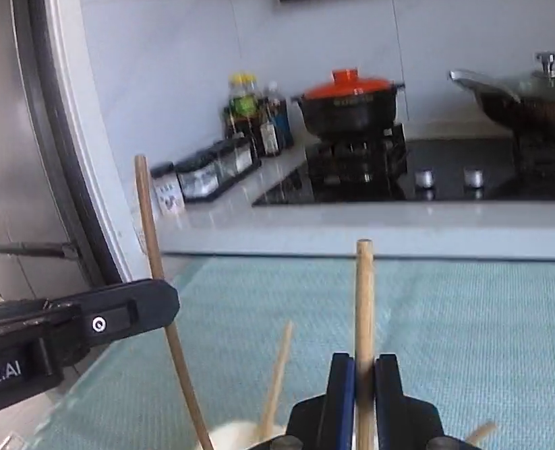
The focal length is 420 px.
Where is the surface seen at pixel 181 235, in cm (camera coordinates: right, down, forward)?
(-19.6, 1.9, 82.4)

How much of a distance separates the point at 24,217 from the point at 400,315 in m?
1.03

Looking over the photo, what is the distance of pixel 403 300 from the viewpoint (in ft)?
1.75

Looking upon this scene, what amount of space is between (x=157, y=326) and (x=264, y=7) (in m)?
1.19

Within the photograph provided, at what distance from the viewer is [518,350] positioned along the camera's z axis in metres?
0.39

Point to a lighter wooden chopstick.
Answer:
[364, 308]

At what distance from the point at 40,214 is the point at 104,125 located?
0.35m

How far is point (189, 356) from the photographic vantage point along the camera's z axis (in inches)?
21.24

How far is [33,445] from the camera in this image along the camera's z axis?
427 millimetres

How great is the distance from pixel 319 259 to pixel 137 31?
26.23 inches

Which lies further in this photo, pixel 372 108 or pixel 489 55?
pixel 489 55

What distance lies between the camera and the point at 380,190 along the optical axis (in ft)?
2.48

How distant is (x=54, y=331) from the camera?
0.351 feet

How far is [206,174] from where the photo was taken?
0.94m

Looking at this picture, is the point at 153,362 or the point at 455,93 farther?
the point at 455,93

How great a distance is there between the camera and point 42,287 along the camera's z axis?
113.6cm

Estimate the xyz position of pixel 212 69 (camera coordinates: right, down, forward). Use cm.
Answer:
(-19.7, -43.5, 110.7)

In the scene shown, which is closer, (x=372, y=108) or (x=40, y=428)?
(x=40, y=428)
